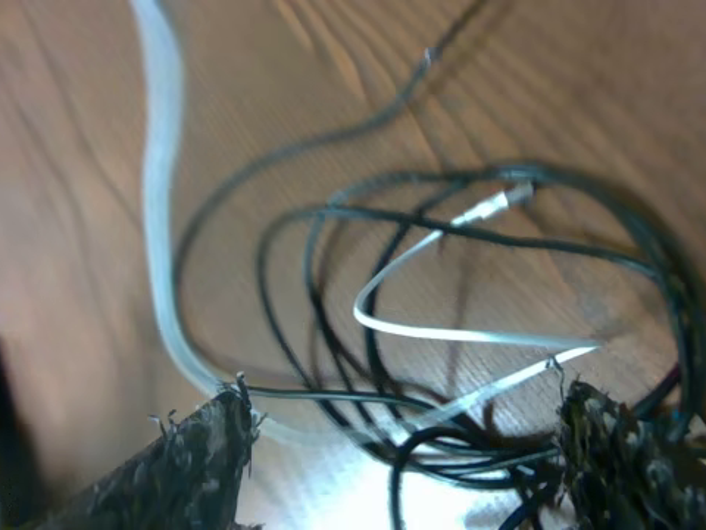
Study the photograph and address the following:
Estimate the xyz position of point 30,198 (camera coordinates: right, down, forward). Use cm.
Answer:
(-30.5, -6.4, 47.6)

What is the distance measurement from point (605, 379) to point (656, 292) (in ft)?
0.134

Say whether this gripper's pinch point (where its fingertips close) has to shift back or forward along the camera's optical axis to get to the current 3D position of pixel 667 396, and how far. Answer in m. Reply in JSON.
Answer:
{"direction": "forward", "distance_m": 0.079}

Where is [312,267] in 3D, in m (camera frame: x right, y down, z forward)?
(-0.023, 0.001, 0.278)

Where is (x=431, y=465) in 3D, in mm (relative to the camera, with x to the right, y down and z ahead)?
(37, 94, 221)

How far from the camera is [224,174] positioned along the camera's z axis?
332mm

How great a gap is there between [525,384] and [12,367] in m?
0.445

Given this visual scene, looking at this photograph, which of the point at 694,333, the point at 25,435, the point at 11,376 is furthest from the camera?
the point at 11,376

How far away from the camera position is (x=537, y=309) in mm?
206

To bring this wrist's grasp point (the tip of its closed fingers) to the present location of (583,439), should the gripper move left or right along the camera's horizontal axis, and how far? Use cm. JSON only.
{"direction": "right", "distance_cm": 3.3}

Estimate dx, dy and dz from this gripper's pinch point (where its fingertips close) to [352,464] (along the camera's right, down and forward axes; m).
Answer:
(-0.007, 0.067, 0.149)

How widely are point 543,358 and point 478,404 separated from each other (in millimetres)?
36

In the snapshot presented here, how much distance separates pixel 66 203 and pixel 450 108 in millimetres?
358

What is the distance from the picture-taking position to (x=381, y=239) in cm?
25.6

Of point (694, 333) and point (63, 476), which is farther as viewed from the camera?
point (63, 476)

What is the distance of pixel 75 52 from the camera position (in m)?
0.476

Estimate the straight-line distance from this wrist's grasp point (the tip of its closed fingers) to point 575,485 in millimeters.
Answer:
36

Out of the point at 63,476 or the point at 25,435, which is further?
the point at 25,435

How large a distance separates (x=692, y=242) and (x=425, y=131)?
0.445ft

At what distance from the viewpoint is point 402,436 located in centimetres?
23.2

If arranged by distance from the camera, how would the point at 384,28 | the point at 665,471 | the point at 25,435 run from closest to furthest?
1. the point at 665,471
2. the point at 384,28
3. the point at 25,435

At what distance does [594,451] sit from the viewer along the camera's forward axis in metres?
0.076

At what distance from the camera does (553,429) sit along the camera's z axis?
19.5cm

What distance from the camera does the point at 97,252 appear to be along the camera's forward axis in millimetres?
399

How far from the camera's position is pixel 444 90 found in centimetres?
25.0

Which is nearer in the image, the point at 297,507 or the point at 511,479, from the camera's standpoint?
the point at 511,479

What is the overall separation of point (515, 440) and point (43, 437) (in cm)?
37.6
